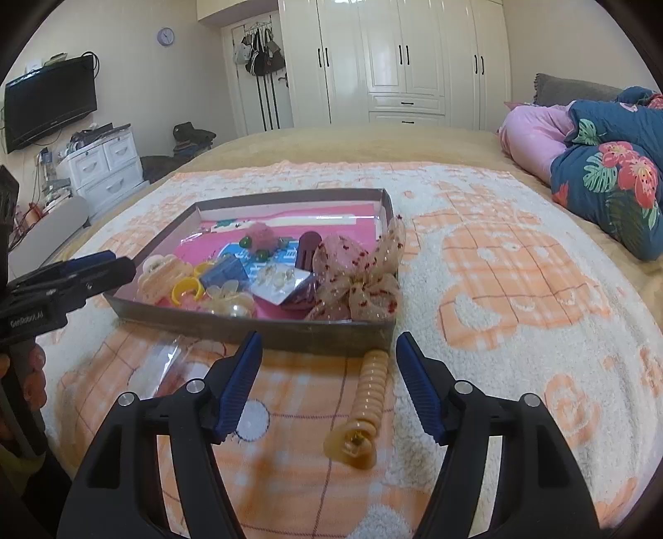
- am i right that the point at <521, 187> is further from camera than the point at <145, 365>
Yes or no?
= yes
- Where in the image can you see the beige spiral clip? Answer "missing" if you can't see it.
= <365, 406>
